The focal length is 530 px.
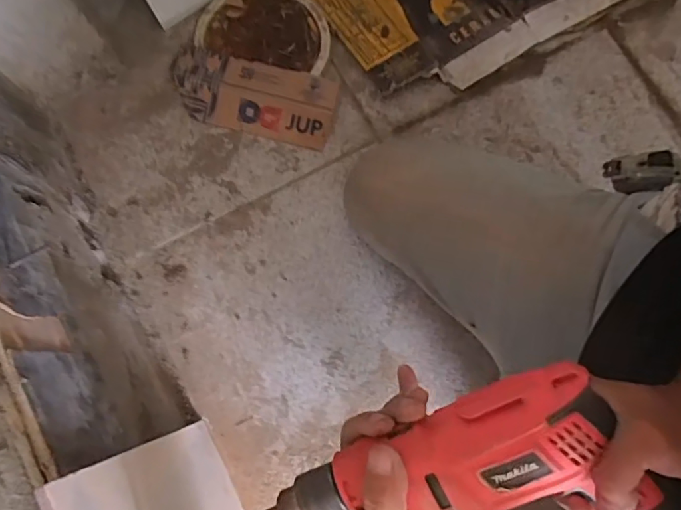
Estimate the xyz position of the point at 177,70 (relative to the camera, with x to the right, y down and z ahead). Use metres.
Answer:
(-0.238, -0.270, 0.772)

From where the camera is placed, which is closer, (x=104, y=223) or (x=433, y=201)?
(x=433, y=201)

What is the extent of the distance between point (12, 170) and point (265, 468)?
0.454 metres

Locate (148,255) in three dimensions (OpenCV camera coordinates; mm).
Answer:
(-265, 1, 729)

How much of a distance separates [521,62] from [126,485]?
2.454 ft

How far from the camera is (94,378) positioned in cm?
46.1

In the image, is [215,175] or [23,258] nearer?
[23,258]

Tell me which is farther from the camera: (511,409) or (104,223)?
(104,223)

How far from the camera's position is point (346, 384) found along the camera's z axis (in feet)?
2.299

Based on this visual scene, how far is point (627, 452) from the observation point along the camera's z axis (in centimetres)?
30.3

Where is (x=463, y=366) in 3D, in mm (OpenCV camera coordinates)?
(163, 148, 710)

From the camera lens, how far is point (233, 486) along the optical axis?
2.186 feet

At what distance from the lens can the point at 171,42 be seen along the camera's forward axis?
0.826 meters

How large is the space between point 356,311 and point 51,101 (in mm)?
539

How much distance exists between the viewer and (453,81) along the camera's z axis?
787 mm

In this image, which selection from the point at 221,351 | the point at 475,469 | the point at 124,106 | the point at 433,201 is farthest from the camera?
the point at 124,106

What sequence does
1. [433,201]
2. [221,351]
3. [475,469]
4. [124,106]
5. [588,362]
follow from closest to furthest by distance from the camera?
[475,469] < [588,362] < [433,201] < [221,351] < [124,106]

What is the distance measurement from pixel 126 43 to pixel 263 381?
53.9 centimetres

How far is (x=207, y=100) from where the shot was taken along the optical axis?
0.769 m

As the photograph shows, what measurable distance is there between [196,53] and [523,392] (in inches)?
26.14

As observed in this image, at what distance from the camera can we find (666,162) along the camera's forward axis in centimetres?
50.2

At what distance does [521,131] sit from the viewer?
2.565ft

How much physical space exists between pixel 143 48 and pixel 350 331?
0.532m
